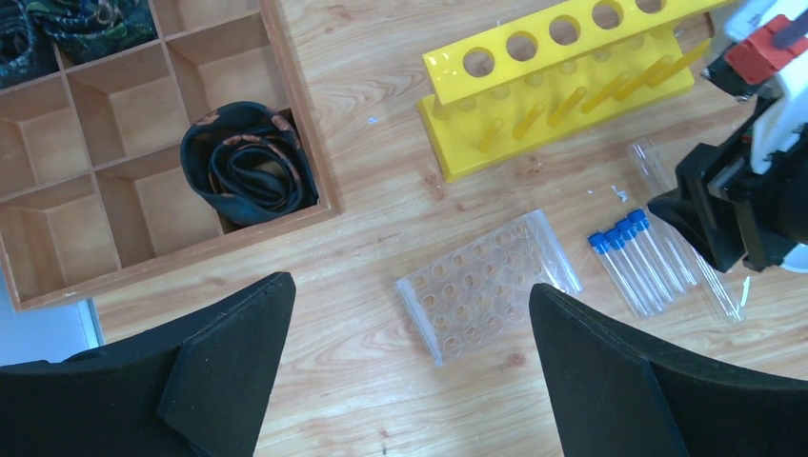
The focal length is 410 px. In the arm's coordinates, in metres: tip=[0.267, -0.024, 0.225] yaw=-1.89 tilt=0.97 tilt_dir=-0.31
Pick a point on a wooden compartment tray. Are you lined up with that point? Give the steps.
Wooden compartment tray: at (108, 223)
Going straight down, the gripper lands at: (418, 277)
Offset right in the image ≈ -0.243 m
Offset up in the image ≈ 0.039 m
Image right, in the arm's axes = (cos(yaw), sin(yaw)) = (cos(-1.89), sin(-1.89)) = (-0.314, -0.949)
Image up, in the arm's axes = (-sin(yaw), cos(yaw)) = (0.949, -0.314)
Move = offset right × image right + offset up × image up = -0.243 × (-0.314, -0.949) + 0.039 × (0.949, -0.314) = (0.113, 0.218) m
Goal = tip + move = (0.267, -0.024) + (0.113, 0.218) = (0.380, 0.194) m
Distance to move = √(0.113² + 0.218²) = 0.246 m
Lined up (within 0.02 m)? 0.246 ≥ 0.02, so no
